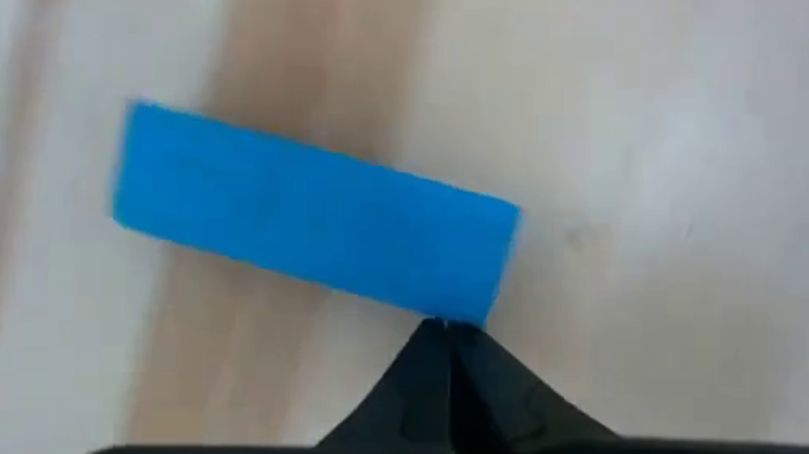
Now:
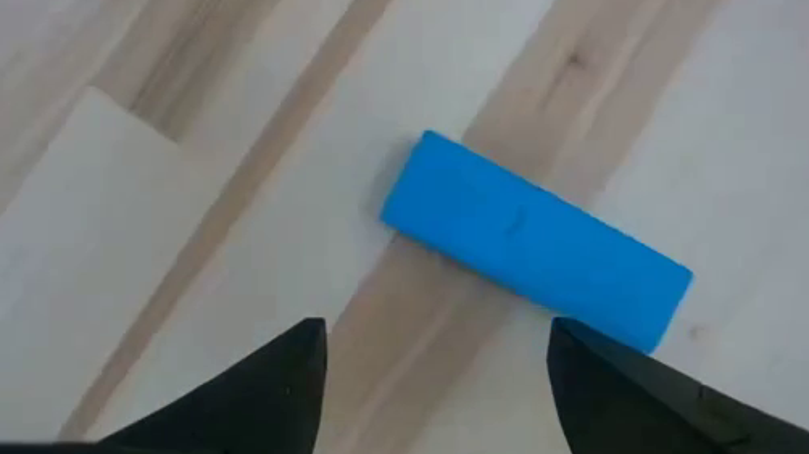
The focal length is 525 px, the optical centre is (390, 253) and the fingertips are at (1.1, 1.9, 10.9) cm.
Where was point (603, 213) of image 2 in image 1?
[406, 141]
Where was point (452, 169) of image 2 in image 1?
[174, 148]
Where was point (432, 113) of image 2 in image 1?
[159, 70]
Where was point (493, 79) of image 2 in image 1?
[209, 8]
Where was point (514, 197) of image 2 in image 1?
[258, 164]
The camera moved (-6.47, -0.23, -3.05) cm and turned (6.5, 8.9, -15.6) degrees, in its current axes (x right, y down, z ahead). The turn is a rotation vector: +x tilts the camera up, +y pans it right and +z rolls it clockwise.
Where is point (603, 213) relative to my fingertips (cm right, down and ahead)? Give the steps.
Match in image 1: (406, 141)
Lens distortion: small
With the camera's turn undone = (406, 141) rotated by (-6.5, -8.9, 15.6) degrees = (347, 198)
Shift in x = 347 − 603 = -256 px
Pixels from centre = 347 − 390 = -43 px
Depth = (focal length × move right − pixels from centre × move ahead) / shift = (525 × (-6.47) − (-43) × (-3.05)) / (-256) = (-3396.75 − 131.15) / (-256) = -3527.9 / (-256) = 13.8 cm
Right of the camera = (x − centre x) × depth / focal length = (603 − 390) × 13.8 / 525 = 5.6 cm
Down from the camera = (y − centre y) × depth / focal length = (213 − 253) × 13.8 / 525 = -1.1 cm
Offset = (right, down, depth) − fingertips = (5.6, -1.1, 13.8) − (1.1, 1.9, 10.9) = (4.5, -3.0, 2.9) cm
If I closed now, would that point be between the fingertips? no
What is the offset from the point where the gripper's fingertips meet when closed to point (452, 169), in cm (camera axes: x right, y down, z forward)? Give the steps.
Match in image 1: (174, 148)
Lens distortion: small
With the camera's turn undone = (174, 148) rotated by (-6.5, -8.9, 15.6) degrees = (110, 135)
Shift in x = 110 − 452 = -342 px
Pixels from centre = 110 − 390 = -280 px
Depth = (focal length × move right − pixels from centre × move ahead) / shift = (525 × (-6.47) − (-280) × (-3.05)) / (-342) = (-3396.75 − 854) / (-342) = -4250.75 / (-342) = 12.4 cm
Right of the camera = (x − centre x) × depth / focal length = (452 − 390) × 12.4 / 525 = 1.5 cm
Down from the camera = (y − centre y) × depth / focal length = (169 − 253) × 12.4 / 525 = -2.0 cm
Offset = (right, down, depth) − fingertips = (1.5, -2.0, 12.4) − (1.1, 1.9, 10.9) = (0.4, -3.9, 1.5) cm
If I closed now, would that point be between the fingertips? no
